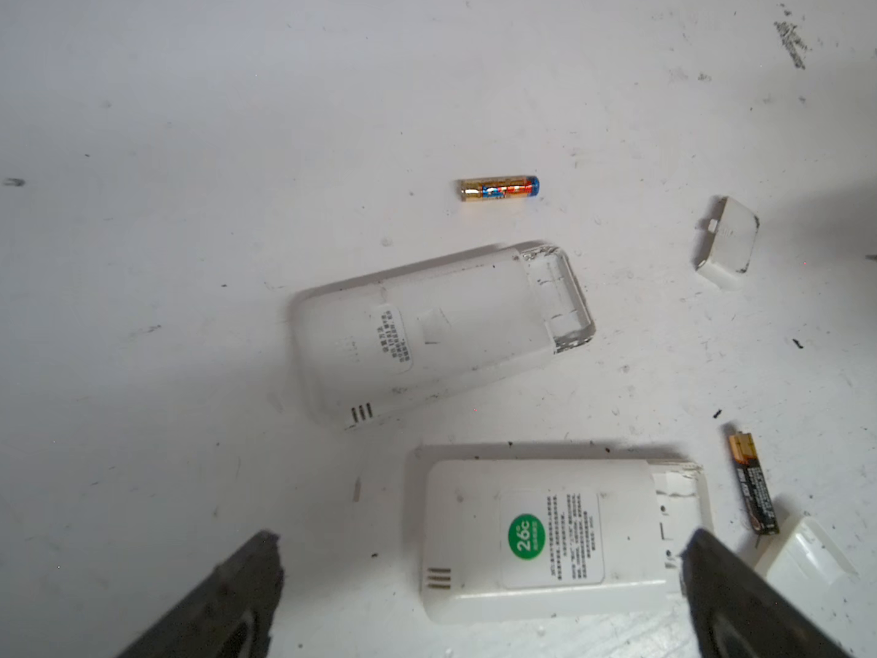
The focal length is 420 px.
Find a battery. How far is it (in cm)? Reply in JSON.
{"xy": [479, 189], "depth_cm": 21.7}
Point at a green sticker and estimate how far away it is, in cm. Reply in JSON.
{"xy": [525, 534], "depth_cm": 16.0}
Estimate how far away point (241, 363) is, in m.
0.174
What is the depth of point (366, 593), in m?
0.159
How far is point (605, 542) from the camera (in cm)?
16.5
